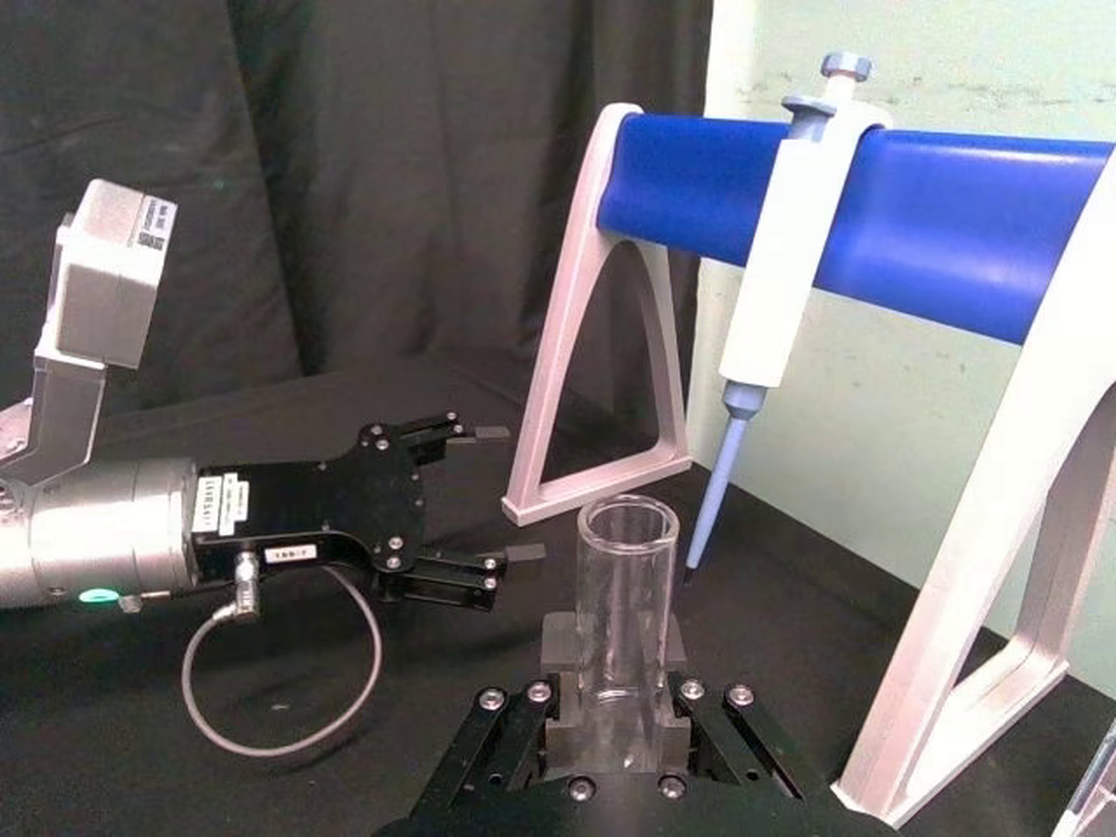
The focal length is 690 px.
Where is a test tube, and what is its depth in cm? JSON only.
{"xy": [625, 530], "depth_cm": 13.9}
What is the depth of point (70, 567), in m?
0.262
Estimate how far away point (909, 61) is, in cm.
62.2
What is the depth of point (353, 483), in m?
0.316
